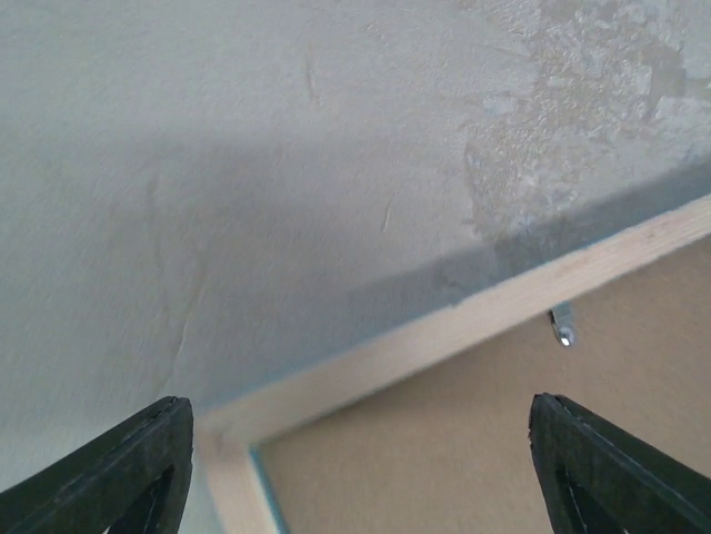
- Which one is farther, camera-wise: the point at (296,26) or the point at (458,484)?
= point at (296,26)
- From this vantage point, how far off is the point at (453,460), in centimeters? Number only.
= 14.4
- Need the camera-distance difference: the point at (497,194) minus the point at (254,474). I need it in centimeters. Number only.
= 4.0
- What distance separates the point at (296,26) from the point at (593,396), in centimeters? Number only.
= 18.5
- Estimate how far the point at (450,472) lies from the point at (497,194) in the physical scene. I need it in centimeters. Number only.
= 10.6
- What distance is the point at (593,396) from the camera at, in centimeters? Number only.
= 15.5
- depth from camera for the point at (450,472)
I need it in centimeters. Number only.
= 14.3
